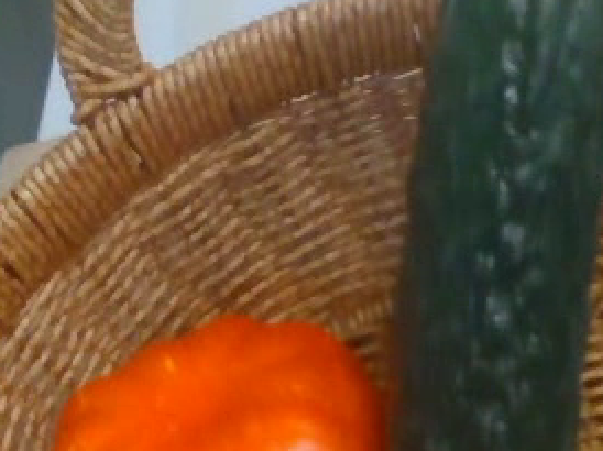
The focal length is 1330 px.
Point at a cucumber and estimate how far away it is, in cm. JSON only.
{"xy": [529, 67], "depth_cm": 23.9}
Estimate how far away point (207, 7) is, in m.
0.405
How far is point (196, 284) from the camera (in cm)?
34.1
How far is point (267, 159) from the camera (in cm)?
32.3
